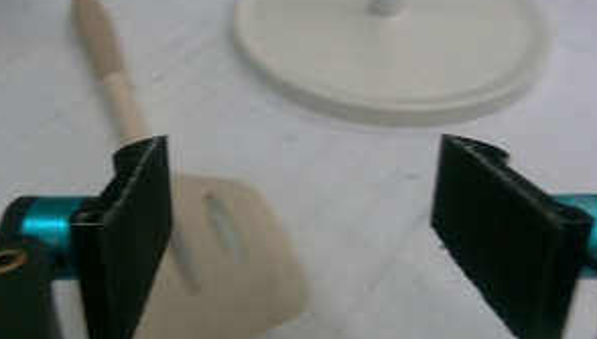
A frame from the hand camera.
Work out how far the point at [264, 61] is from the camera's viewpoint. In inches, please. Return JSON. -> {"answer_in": 10.4}
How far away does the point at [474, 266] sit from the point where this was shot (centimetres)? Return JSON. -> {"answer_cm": 9.0}
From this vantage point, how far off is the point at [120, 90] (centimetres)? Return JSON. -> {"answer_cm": 25.6}
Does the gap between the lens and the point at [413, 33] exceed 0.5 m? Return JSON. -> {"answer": false}
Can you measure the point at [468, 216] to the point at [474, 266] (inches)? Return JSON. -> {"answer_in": 0.4}
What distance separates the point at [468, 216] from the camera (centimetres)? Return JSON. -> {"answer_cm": 9.1}
